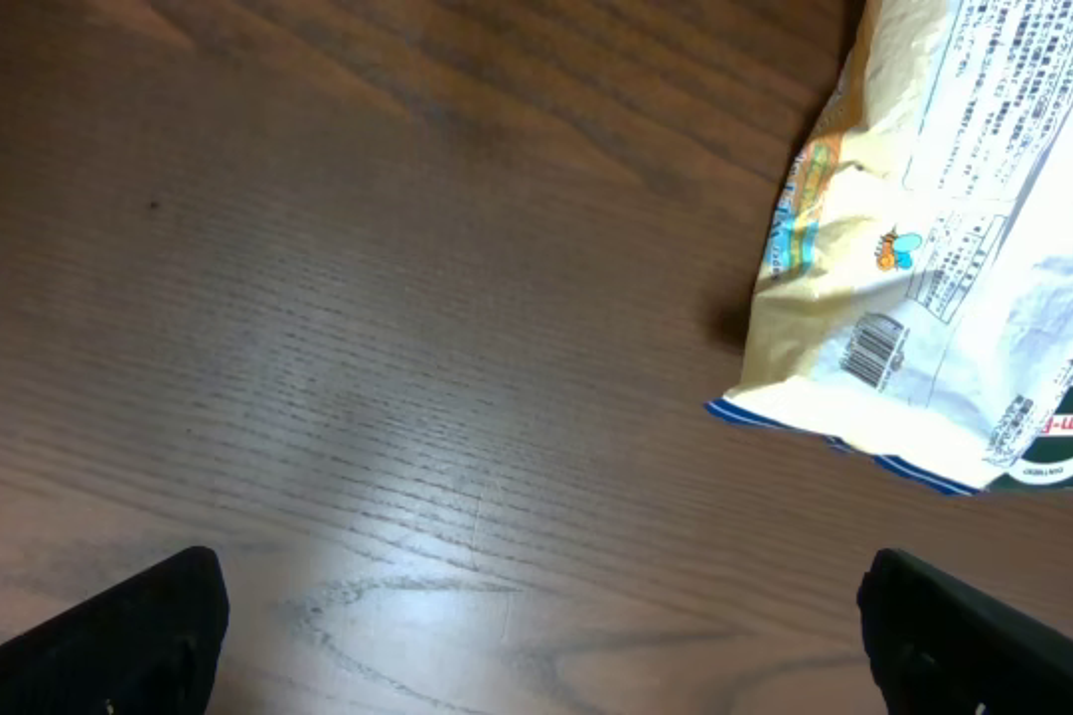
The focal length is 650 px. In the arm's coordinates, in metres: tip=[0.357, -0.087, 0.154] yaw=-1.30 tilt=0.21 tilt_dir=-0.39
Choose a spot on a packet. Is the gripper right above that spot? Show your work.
Packet: at (972, 205)
Where the gripper would land: (480, 324)
Offset right in the image: about 0.161 m
Offset up in the image: about 0.049 m
Image right, in the arm's axes = (cos(yaw), sin(yaw)) = (cos(-1.30), sin(-1.30)) = (0.267, -0.964)
Image up, in the arm's axes = (-sin(yaw), cos(yaw)) = (0.964, 0.267)
Move = offset right * image right + offset up * image up = 0.161 * (0.267, -0.964) + 0.049 * (0.964, 0.267) = (0.090, -0.142) m
Goal = tip + move = (0.357, -0.087) + (0.090, -0.142) = (0.447, -0.229) m
Length of the move = sqrt(0.090^2 + (-0.142)^2) = 0.168 m
Lined up (within 0.02 m)? 0.168 >= 0.02, so no
